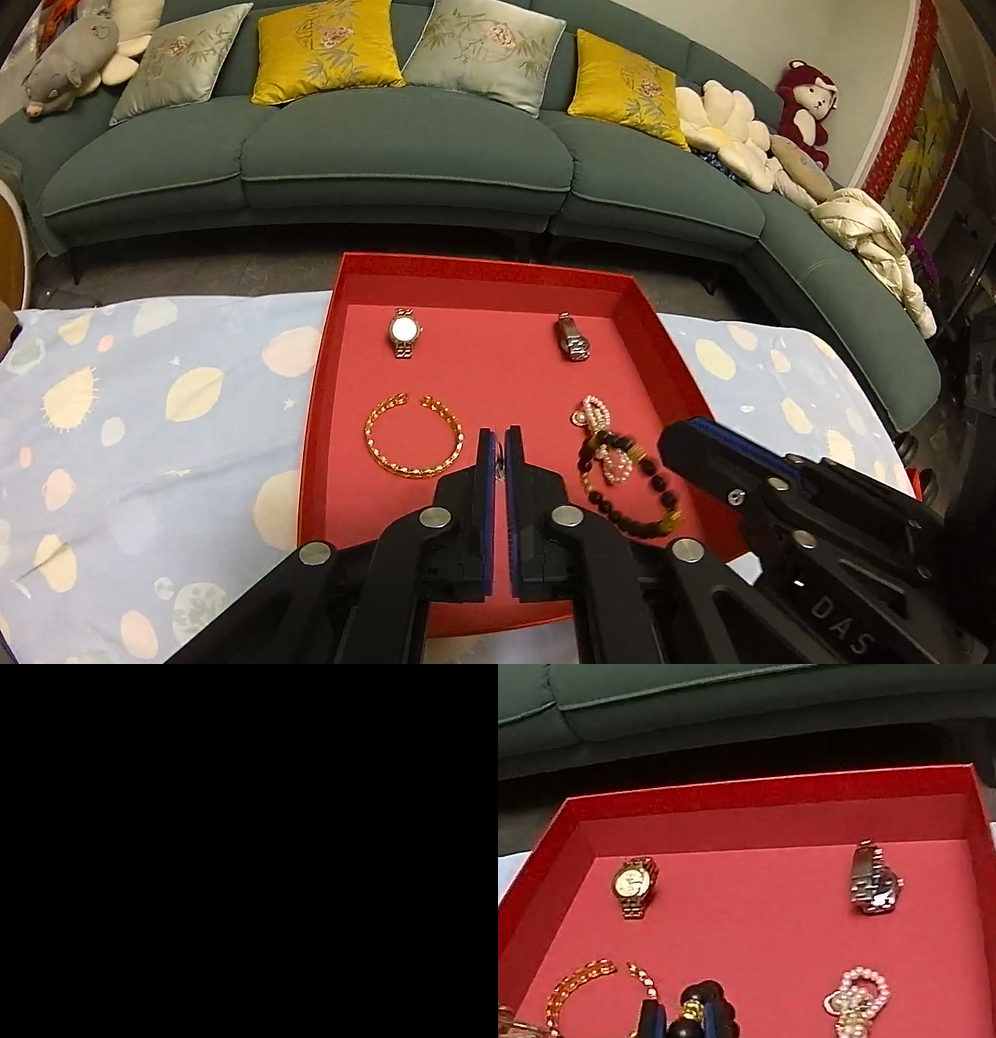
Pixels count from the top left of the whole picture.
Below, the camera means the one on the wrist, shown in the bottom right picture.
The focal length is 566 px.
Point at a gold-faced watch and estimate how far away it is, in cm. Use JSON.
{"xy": [633, 885], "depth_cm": 31.2}
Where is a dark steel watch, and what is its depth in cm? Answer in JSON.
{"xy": [872, 879], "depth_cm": 26.6}
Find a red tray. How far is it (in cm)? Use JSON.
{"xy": [961, 946], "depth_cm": 23.7}
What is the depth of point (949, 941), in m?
0.242
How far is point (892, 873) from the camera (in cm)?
27.3
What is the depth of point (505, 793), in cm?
134.2
